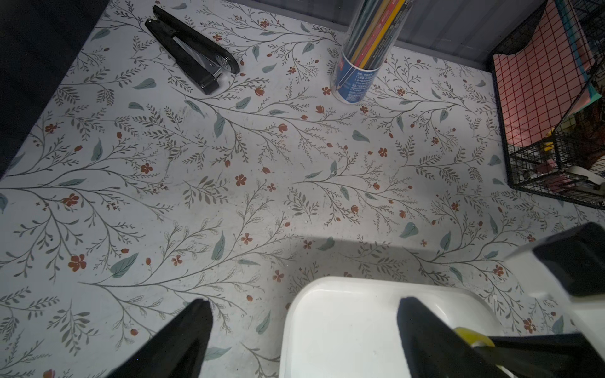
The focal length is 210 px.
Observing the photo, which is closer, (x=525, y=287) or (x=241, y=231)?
(x=525, y=287)

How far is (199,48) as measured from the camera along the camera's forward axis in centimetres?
33.8

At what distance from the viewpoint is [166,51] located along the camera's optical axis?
35.5 centimetres

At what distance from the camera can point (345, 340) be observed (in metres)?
0.266

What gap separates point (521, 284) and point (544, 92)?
0.385 m

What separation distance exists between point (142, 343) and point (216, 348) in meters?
0.081

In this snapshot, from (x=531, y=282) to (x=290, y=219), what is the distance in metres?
0.235

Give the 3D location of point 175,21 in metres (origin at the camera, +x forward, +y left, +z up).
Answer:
(0.330, 0.197, 0.243)

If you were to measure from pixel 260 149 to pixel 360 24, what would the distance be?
0.673 ft

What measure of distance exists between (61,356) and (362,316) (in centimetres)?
33.9

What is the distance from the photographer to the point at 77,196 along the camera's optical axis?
0.273m

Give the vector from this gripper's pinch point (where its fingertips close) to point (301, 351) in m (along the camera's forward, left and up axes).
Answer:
(0.160, 0.001, -0.133)

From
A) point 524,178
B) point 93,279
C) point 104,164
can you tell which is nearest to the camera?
point 93,279

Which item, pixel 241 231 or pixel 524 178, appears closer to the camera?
pixel 241 231

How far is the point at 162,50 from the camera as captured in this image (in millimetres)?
354

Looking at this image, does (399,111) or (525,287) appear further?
(399,111)

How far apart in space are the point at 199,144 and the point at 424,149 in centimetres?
37.4

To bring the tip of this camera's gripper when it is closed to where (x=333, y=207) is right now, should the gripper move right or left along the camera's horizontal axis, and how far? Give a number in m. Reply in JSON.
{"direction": "right", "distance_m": 0.046}

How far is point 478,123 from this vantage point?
0.411 metres

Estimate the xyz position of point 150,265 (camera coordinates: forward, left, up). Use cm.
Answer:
(26.2, 18.8, -9.0)

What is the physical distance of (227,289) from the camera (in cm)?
26.6

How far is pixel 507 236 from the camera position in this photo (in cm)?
34.6

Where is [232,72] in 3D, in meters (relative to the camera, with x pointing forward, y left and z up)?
(0.352, 0.116, 0.180)

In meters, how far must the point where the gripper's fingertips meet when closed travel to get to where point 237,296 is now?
0.203

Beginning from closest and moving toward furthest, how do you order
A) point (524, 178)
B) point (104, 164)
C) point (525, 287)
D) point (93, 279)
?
point (525, 287) → point (93, 279) → point (104, 164) → point (524, 178)

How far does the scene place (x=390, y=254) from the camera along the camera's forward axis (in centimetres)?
30.9

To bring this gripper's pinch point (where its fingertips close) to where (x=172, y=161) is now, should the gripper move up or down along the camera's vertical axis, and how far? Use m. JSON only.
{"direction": "up", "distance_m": 0.087}
